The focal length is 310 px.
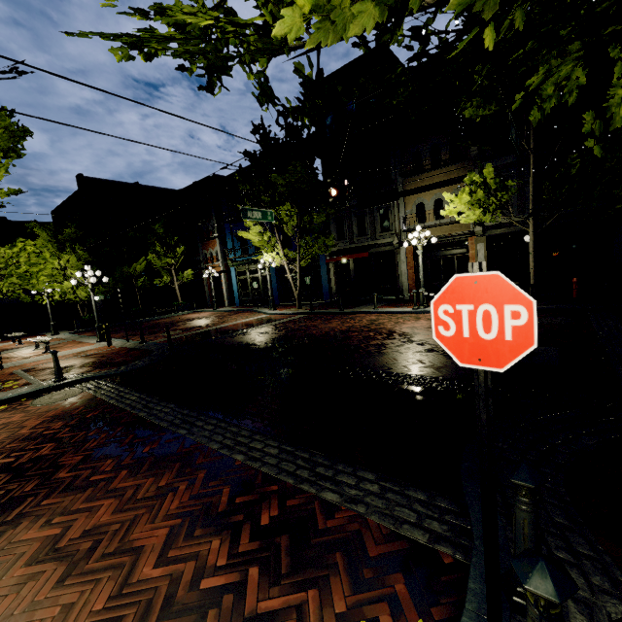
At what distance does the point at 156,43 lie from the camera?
1912 millimetres

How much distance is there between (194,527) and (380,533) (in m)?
1.73

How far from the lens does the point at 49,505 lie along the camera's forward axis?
3510mm

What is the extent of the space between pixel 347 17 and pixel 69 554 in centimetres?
429

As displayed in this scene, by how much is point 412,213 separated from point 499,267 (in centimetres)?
550

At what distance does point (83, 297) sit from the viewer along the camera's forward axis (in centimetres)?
2166

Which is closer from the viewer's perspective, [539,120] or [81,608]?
[81,608]

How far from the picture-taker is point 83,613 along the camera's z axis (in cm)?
226

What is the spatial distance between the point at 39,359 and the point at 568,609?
1605 cm

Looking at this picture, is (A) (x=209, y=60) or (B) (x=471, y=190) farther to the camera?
(B) (x=471, y=190)

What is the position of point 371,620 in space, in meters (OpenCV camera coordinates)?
(0.39, 2.00, 2.01)

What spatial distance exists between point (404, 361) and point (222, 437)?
176 inches

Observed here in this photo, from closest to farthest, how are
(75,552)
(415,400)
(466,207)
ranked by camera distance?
(75,552)
(415,400)
(466,207)

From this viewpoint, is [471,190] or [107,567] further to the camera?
[471,190]

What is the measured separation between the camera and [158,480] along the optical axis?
3744 millimetres

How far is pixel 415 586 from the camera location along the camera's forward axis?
7.17ft

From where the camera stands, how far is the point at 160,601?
2.29 meters

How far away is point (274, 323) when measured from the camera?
15719mm

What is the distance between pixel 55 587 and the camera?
2494 millimetres

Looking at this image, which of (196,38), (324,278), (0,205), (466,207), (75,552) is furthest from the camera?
(324,278)

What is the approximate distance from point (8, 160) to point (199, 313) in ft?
64.2

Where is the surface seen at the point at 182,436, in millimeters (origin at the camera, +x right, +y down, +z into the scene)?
(-1980, 1935, 4781)

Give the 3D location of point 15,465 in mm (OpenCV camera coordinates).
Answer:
(-4282, 2229, 4500)
